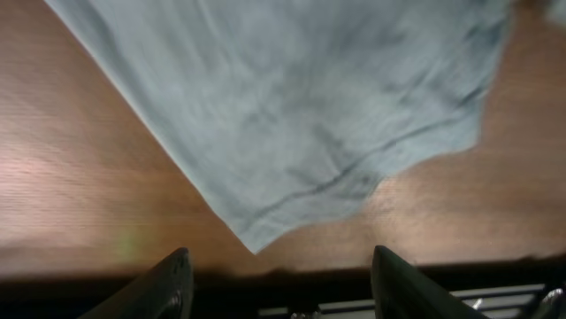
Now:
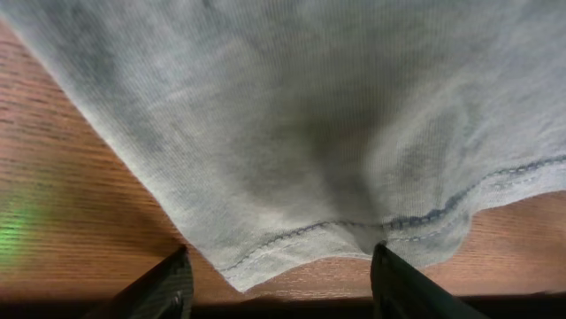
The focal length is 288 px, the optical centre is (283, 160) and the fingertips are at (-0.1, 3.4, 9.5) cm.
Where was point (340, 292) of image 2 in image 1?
[334, 261]
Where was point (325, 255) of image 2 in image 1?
[296, 222]
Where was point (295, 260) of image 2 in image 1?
[281, 226]
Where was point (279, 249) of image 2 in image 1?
[268, 219]
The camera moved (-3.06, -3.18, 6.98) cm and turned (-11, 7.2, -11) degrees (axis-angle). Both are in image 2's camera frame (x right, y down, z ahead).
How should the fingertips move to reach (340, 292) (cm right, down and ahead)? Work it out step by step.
In image 1: (334, 261)
Lens distortion: small
Without the rotation = (334, 261) rotated by (11, -7.2, 11) degrees = (282, 206)
Shift in y = 206 - 292 = -86 px
Pixels from centre = 206 - 160 = 46 px
Depth = (focal length * move down - pixels from centre * move ahead) / shift = (288 * (-3.18) - 46 * 6.98) / (-86) = (-915.84 - 321.08) / (-86) = -1236.92 / (-86) = 14.4 cm
Right of the camera = (x - centre x) * depth / focal length = (340 - 283) * 14.4 / 288 = 2.9 cm
Down from the camera = (y - centre y) * depth / focal length = (292 - 160) * 14.4 / 288 = 6.6 cm
Offset = (right, down, depth) - fingertips = (2.9, 6.6, 14.4) - (-0.1, 3.4, 9.5) = (3.0, 3.2, 4.9) cm
If I closed now, would that point be between the fingertips? no
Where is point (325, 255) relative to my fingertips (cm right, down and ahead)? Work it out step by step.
In image 1: (296, 222)
Lens distortion: small
Without the rotation = (296, 222) rotated by (11, -7.2, 11) degrees = (253, 164)
Shift in y = 164 - 255 = -91 px
Pixels from centre = 164 - 160 = 4 px
Depth = (focal length * move down - pixels from centre * move ahead) / shift = (288 * (-3.18) - 4 * 6.98) / (-91) = (-915.84 - 27.92) / (-91) = -943.76 / (-91) = 10.4 cm
Right of the camera = (x - centre x) * depth / focal length = (325 - 283) * 10.4 / 288 = 1.5 cm
Down from the camera = (y - centre y) * depth / focal length = (255 - 160) * 10.4 / 288 = 3.4 cm
Offset = (right, down, depth) - fingertips = (1.5, 3.4, 10.4) - (-0.1, 3.4, 9.5) = (1.6, 0.0, 0.9) cm
If I closed now, would that point be between the fingertips? maybe
